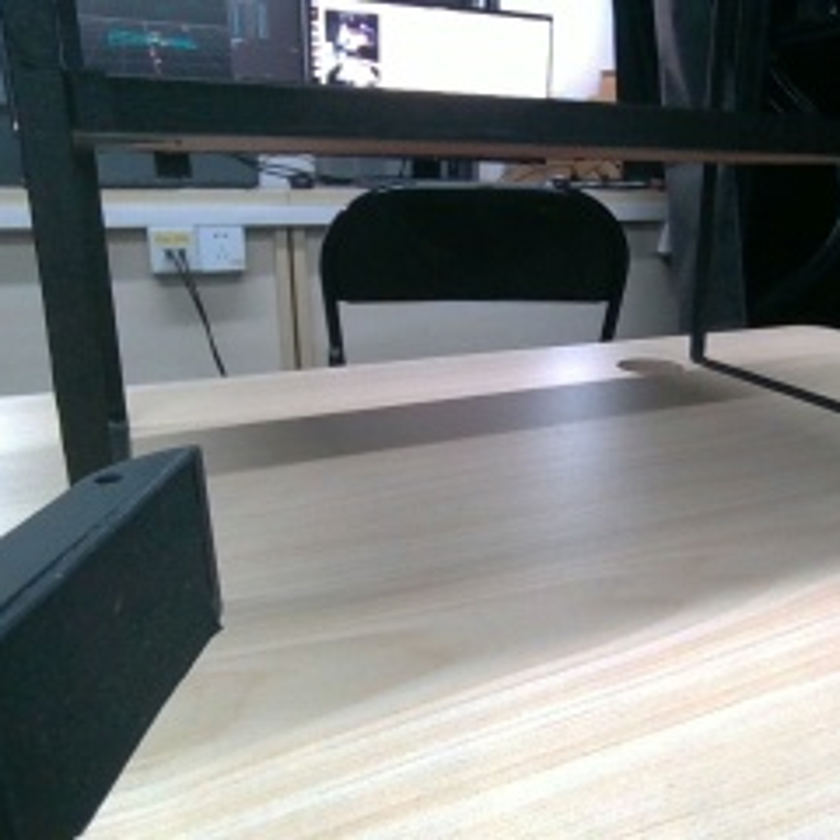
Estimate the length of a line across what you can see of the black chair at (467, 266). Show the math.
Physical size ≈ 41.9 cm
Opposite edges: (324, 279), (627, 252)
Apparent size = √((627 − 324)² + (279 − 252)²) = 304 px
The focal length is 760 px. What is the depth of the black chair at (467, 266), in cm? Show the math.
Depth = focal length × physical size / apparent size = 760 × 41.9 / 304 = 104.8 cm
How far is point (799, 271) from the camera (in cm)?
160.3
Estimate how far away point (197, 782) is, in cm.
17.5
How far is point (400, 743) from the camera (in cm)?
18.7
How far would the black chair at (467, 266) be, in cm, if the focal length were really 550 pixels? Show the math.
Depth = focal length × physical size / apparent size = 550 × 41.9 / 304 = 75.8 cm
